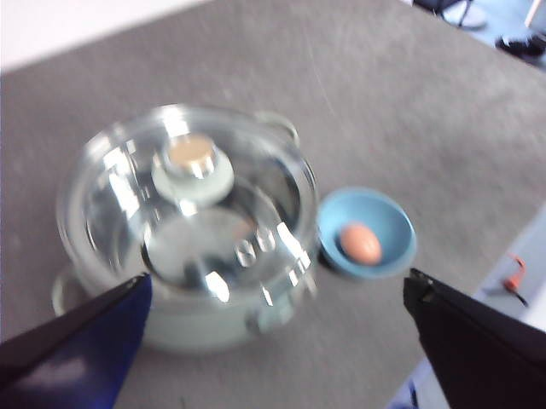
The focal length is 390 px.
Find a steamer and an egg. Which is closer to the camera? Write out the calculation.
Steamer: at (188, 314), depth ≈ 31.0 cm
Egg: at (361, 244), depth ≈ 47.4 cm
Comparison: 31.0 < 47.4
Answer: steamer
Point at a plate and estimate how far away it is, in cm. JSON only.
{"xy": [380, 262], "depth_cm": 47.3}
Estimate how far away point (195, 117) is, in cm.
44.0
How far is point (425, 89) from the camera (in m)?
0.72
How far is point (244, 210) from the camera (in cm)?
49.4
